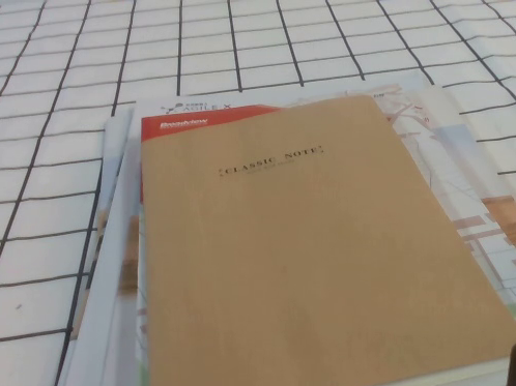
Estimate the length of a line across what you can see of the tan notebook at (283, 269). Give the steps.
Physical size ≈ 13.9 cm
Opposite edges: (148, 297), (457, 234)
Size in pixels = √((457 − 148)² + (297 − 234)²) = 315 px
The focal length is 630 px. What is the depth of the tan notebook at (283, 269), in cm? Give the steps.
Depth = focal length × physical size / size in pixels = 630 × 13.9 / 315 = 27.8 cm
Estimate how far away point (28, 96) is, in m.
0.502
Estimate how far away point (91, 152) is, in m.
0.428
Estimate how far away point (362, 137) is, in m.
0.347
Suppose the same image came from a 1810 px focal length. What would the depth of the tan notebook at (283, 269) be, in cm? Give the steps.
Depth = focal length × physical size / size in pixels = 1810 × 13.9 / 315 = 79.9 cm
